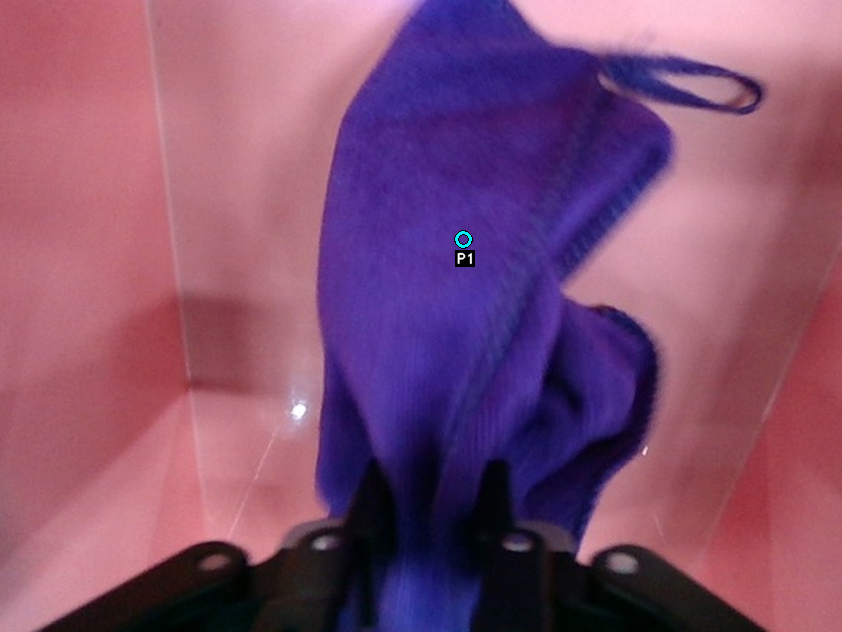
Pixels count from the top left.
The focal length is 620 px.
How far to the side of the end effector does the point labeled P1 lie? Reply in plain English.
Probably 0.006 metres to the right.
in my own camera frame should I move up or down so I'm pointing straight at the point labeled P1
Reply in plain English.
The gripper should go up.
